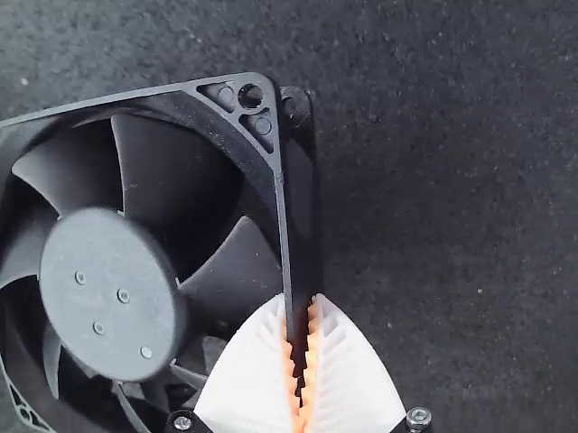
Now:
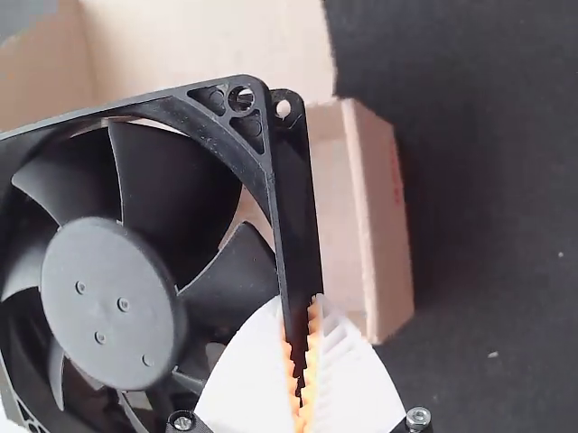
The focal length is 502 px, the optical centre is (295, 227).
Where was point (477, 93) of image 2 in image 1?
out of view
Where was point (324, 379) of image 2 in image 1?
moved
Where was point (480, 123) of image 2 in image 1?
out of view
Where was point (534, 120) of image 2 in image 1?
out of view
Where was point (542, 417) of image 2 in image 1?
out of view
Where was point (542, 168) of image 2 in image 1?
out of view
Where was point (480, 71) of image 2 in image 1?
out of view
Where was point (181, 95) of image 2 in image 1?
moved
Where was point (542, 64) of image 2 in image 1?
out of view
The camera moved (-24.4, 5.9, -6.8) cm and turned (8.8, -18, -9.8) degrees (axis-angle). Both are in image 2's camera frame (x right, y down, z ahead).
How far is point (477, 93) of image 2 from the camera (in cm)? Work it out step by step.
Same point in image 1: out of view, so can't triangulate
Estimated depth ≈ 29.9 cm
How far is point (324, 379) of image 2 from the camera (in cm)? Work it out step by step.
Same point in image 1: it moved, so can't triangulate
Estimated depth ≈ 11.6 cm
